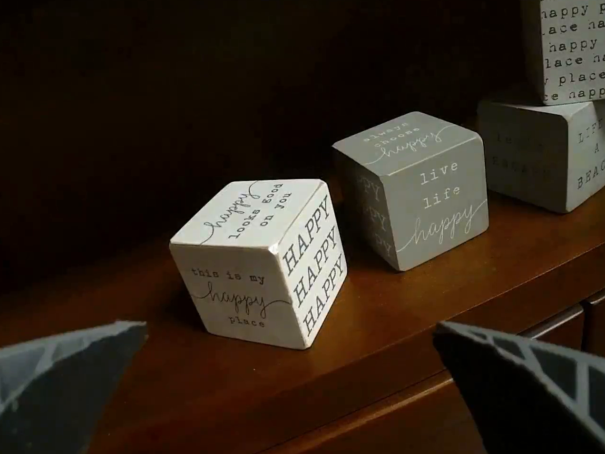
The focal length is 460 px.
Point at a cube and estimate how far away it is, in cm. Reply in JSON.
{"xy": [259, 257], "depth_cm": 24.9}
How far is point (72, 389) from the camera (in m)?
0.088
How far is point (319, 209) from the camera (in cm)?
28.7
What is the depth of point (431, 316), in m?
0.269
